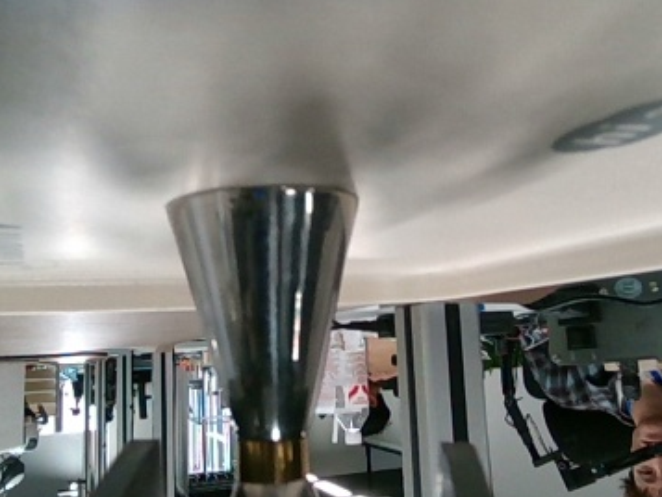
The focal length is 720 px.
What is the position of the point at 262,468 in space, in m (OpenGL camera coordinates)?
(-0.013, -0.043, -0.141)

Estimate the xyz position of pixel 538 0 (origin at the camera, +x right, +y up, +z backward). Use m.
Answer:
(0.020, 0.024, -0.067)

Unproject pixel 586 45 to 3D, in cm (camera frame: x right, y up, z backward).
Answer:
(2.8, 2.2, -7.8)

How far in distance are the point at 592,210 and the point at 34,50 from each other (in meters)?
0.144

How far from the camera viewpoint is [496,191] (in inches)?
6.07

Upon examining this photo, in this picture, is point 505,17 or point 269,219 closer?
point 505,17

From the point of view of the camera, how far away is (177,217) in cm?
14.5

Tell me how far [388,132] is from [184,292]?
0.190 metres

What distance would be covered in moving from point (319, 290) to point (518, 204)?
5.7 centimetres

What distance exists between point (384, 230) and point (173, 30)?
0.133 meters

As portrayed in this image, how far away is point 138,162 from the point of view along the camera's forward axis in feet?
0.381

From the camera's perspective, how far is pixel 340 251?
5.78 inches

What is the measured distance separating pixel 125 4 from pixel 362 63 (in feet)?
0.090

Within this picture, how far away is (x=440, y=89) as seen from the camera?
0.294 feet

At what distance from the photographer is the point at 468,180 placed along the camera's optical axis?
0.141 m

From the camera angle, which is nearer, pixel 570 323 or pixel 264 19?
pixel 264 19

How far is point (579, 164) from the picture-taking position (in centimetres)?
13.3

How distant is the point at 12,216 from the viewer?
15.1 cm

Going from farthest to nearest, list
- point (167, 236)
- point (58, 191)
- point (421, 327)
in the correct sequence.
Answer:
point (421, 327), point (167, 236), point (58, 191)

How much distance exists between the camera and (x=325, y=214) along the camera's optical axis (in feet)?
0.456

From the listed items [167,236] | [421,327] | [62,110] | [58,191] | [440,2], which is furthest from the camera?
[421,327]

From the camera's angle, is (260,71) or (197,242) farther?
(197,242)
